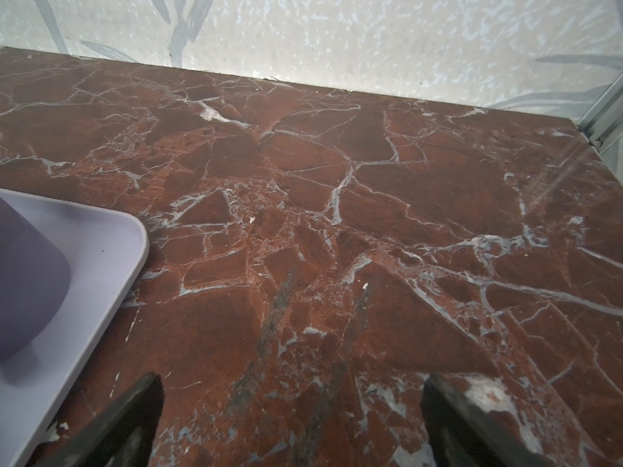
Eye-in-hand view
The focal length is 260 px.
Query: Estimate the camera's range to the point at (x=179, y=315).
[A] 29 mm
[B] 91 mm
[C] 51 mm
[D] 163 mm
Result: D
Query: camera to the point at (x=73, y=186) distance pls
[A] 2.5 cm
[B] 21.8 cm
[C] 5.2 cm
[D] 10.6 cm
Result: B
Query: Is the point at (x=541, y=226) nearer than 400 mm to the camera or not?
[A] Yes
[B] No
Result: A
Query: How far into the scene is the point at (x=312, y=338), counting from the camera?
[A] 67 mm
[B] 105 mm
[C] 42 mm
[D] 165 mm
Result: D
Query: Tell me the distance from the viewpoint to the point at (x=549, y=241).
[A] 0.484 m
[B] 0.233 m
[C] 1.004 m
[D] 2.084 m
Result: B
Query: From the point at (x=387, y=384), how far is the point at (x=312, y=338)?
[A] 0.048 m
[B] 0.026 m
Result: A
